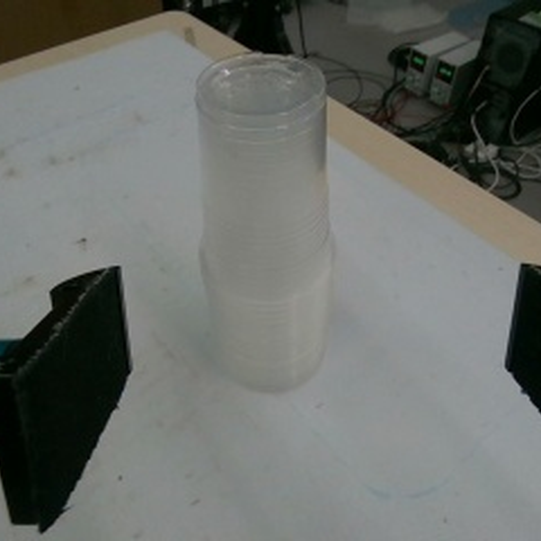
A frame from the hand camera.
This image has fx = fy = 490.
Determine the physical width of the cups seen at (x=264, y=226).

It measures about 5.5 cm.

